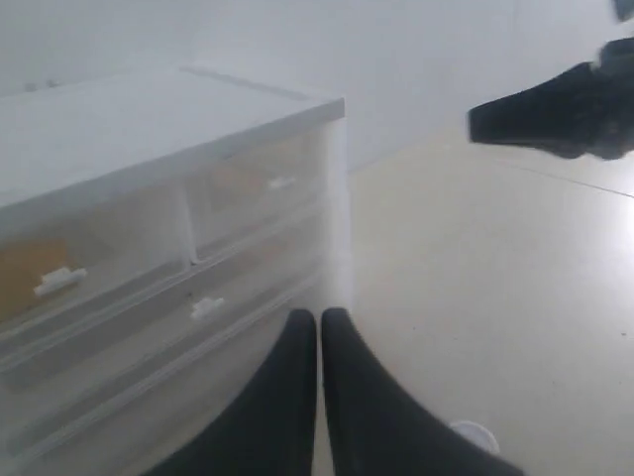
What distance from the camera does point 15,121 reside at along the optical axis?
396 mm

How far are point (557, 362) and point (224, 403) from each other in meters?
0.304

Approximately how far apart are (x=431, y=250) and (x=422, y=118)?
1.134 ft

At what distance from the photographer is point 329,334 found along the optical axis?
0.325 feet

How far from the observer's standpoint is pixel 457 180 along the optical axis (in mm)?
809

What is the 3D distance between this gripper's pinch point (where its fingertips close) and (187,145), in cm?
23.2

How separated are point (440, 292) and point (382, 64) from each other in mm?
393

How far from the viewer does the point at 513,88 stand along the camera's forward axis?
106.7 centimetres

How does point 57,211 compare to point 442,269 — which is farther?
point 442,269

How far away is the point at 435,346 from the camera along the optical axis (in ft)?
1.561

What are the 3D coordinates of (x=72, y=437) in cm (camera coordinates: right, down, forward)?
(-16.7, 15.3, 33.9)

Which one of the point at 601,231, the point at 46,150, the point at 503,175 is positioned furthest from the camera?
the point at 503,175

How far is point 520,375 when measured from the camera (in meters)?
0.441

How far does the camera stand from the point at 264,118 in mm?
377

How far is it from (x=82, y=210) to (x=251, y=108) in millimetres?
174

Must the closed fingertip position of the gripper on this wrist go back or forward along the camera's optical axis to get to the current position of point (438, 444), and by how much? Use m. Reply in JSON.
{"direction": "back", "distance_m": 0.057}

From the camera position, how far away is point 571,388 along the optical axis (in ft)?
1.400

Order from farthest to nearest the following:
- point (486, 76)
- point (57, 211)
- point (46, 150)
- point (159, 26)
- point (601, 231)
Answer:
point (486, 76)
point (601, 231)
point (159, 26)
point (46, 150)
point (57, 211)

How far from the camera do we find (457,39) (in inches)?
34.37

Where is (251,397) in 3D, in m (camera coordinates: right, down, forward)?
(-0.010, 0.029, 0.078)

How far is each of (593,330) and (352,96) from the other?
451 mm

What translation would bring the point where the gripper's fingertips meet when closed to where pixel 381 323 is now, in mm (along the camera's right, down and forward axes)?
(68, 80, 387)

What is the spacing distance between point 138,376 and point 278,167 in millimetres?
192

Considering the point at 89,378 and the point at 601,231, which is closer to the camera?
the point at 89,378

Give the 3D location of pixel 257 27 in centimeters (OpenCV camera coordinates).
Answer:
(-7.1, -23.1, 60.0)

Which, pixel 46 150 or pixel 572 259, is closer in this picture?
pixel 46 150

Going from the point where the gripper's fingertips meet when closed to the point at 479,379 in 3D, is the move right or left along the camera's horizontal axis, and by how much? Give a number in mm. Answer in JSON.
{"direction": "right", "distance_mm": 146}
